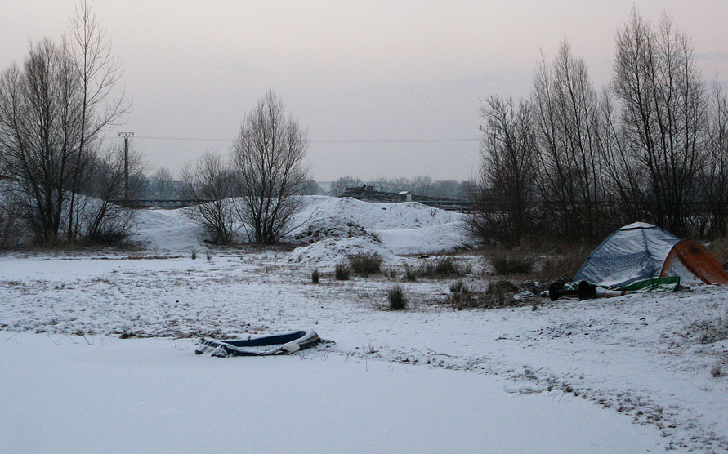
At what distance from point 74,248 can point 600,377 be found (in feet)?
84.0

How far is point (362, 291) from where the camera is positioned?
44.1ft

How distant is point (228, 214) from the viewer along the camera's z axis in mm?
34032

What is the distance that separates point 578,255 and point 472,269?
11.2 feet

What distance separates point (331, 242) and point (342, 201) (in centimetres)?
1866

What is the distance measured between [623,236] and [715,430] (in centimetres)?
890

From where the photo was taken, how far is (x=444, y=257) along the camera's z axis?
2326 cm

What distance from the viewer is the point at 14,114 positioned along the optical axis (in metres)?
26.3

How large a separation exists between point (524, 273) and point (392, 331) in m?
8.78

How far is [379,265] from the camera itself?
1865 cm

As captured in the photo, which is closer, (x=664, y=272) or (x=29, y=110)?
(x=664, y=272)

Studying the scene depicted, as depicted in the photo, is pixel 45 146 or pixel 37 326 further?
pixel 45 146

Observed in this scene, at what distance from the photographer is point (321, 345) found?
710cm

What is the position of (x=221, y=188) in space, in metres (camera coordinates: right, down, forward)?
(-8.66, -2.36, 33.92)

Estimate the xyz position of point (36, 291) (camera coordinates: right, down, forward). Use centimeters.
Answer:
(-667, 132, 1141)

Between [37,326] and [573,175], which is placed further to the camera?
[573,175]

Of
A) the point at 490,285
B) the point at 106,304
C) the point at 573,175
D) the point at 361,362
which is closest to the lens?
the point at 361,362

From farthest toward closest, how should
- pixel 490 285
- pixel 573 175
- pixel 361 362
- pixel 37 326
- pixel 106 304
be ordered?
pixel 573 175, pixel 490 285, pixel 106 304, pixel 37 326, pixel 361 362

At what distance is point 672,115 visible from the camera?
71.2 feet

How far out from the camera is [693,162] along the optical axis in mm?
21665

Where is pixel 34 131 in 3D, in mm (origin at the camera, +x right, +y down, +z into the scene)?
(-15631, -4518, 26632)

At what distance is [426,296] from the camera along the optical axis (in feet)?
40.6

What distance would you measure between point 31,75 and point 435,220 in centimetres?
2732
